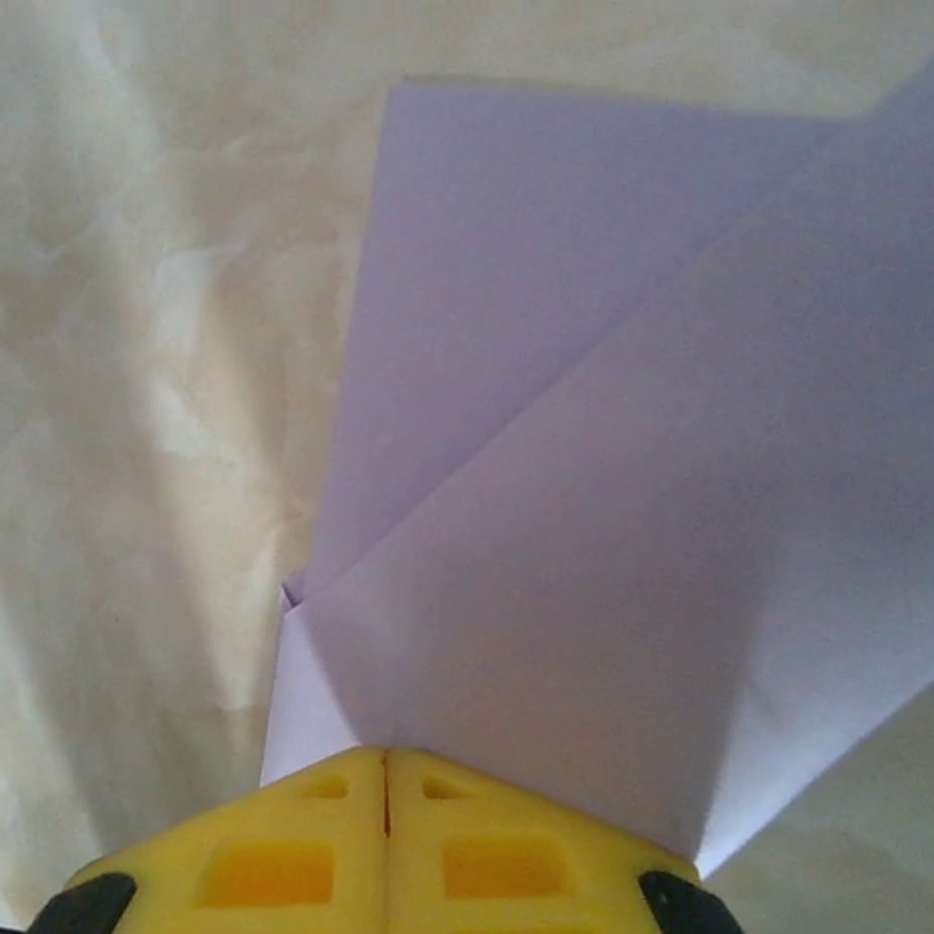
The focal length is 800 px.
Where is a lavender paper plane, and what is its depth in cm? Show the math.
Location: (729, 524)
Opposite edges: (550, 280), (904, 701)
Size in the image = √((904 - 550)² + (701 - 280)²) = 550 px
Physical size ≈ 4.5 cm
Distance from the camera = focal length · physical size / size in the image = 800 · 4.5 / 550 = 6.5 cm
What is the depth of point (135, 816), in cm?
14.2
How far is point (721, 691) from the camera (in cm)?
6.8
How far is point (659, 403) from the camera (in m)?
0.07
